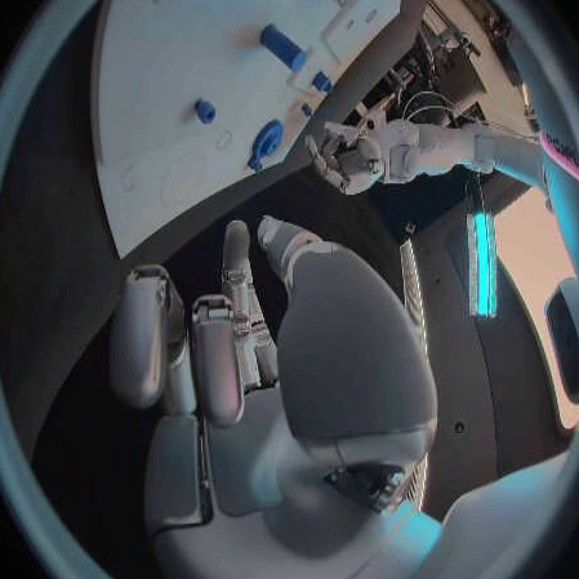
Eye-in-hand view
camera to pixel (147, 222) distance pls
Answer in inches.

Looks like 6.1 inches.

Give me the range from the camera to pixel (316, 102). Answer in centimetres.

Roughly 26.9 centimetres from the viewpoint.

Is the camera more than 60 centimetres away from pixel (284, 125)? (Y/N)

N

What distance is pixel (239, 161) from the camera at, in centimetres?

It's roughly 24.0 centimetres from the lens.

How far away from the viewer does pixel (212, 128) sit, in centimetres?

Depth: 14.1 centimetres.

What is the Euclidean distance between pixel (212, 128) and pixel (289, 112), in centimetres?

Somewhere around 16.1 centimetres.

